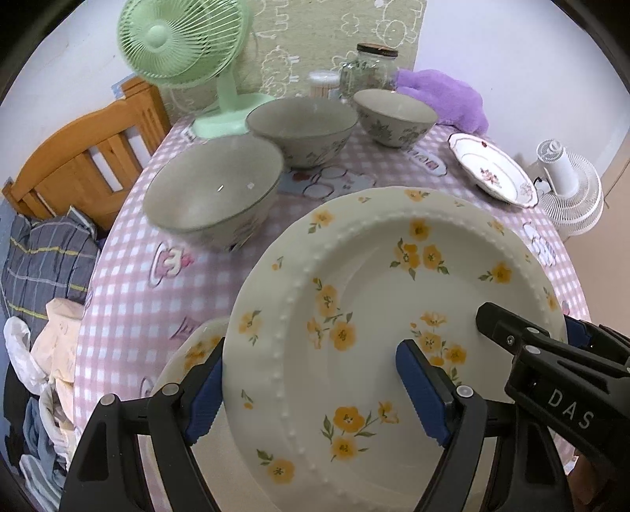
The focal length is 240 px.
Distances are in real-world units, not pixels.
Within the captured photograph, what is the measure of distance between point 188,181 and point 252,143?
0.073 meters

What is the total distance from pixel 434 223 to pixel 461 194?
0.686ft

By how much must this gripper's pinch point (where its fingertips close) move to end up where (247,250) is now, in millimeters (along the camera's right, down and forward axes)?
(-67, -59, 93)

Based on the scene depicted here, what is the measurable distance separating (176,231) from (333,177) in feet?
0.642

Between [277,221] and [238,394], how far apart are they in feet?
0.610

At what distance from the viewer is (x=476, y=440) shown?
4.5cm

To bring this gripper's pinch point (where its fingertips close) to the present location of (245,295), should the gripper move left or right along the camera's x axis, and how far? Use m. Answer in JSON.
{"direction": "left", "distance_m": 0.032}

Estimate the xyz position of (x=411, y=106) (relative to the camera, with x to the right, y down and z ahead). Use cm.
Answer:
(14.7, -26.4, 28.9)

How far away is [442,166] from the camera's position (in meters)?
0.302

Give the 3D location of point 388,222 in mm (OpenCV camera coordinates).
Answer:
(39, -29, 127)

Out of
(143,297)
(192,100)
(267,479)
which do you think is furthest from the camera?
(192,100)

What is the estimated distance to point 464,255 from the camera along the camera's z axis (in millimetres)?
131

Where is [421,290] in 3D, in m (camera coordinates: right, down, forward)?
(0.061, 0.009, 0.133)

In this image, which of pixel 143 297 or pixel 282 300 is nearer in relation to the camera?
pixel 282 300

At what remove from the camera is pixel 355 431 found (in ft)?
0.322

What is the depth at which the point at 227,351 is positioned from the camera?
3.70 inches

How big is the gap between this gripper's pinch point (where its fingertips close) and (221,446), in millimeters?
114

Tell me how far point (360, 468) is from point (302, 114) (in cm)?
34.8

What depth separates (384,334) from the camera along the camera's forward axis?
0.404ft

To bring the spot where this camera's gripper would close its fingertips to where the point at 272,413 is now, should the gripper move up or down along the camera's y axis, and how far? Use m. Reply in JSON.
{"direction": "down", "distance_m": 0.019}

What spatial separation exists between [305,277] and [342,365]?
0.155ft

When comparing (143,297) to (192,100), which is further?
(192,100)

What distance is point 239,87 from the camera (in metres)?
0.377

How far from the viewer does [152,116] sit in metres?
0.353

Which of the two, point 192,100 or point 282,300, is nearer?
point 282,300

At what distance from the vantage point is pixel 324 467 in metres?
0.077

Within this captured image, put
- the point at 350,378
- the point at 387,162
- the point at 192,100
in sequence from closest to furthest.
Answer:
the point at 350,378, the point at 387,162, the point at 192,100
